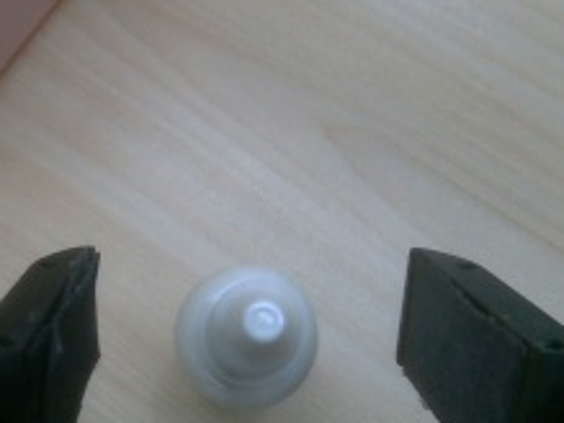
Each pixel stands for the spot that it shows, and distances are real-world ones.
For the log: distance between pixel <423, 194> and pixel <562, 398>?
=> around 0.12 m
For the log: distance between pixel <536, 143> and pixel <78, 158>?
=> around 0.15 m
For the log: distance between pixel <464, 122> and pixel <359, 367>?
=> around 0.09 m
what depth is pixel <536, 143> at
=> around 0.20 m
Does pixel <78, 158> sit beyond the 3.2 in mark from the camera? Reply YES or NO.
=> YES
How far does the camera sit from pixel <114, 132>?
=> around 0.18 m
